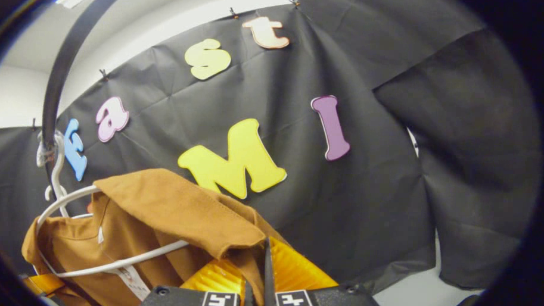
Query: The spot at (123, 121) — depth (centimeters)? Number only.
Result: 68.7
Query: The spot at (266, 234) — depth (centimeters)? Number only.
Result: 15.8
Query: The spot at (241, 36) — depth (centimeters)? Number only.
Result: 86.0
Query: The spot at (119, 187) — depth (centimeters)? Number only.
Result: 12.5
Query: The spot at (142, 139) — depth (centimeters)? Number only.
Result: 69.8
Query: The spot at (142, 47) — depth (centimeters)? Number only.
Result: 74.0
